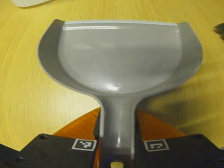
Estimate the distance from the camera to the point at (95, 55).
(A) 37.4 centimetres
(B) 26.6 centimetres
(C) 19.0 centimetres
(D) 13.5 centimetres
(C) 19.0 centimetres
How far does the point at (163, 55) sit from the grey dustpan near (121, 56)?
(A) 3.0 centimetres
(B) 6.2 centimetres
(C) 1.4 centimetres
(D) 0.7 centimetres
(B) 6.2 centimetres
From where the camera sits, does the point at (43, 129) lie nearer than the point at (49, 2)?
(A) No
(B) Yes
(B) Yes
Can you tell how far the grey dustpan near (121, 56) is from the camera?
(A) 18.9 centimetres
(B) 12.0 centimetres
(A) 18.9 centimetres
